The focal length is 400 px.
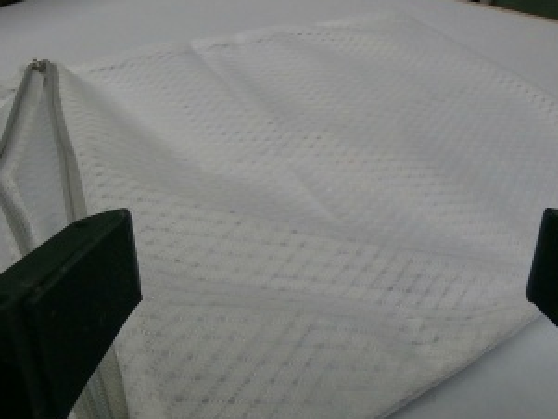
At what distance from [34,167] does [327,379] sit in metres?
0.174

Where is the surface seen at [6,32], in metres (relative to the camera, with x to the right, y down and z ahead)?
(-0.220, -0.143, 0.331)

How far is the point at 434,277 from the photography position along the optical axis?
0.166 m

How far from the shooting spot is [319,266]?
0.555ft

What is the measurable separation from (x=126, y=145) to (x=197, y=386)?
0.138 m

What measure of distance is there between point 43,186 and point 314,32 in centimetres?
23.4

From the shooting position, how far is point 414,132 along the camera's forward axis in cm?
23.7

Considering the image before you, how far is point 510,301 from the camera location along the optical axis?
0.158 meters

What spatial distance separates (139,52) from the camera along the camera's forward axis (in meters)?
0.303

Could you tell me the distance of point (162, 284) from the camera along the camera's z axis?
16.1 centimetres

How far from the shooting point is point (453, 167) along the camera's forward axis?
0.215 m

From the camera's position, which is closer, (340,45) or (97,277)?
(97,277)

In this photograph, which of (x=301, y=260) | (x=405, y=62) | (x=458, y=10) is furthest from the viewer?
(x=458, y=10)

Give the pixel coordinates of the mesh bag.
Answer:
[349, 169]

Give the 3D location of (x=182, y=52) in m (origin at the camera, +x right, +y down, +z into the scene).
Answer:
(-0.072, -0.117, 0.302)

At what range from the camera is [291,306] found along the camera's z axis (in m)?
0.156

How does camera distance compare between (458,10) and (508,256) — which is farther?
(458,10)

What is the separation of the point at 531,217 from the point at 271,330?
0.455 feet
